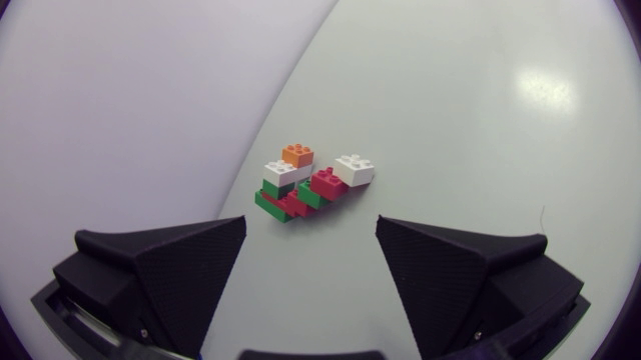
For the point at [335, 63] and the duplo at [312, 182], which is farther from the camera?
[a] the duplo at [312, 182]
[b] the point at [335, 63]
b
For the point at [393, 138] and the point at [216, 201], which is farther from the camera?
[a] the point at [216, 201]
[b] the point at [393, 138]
a
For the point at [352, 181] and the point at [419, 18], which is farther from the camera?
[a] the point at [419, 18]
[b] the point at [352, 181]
a
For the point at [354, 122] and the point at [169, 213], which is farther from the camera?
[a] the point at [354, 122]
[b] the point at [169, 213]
b
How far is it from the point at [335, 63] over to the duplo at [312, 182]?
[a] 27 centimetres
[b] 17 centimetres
a
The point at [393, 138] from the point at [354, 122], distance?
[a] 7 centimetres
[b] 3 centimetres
a
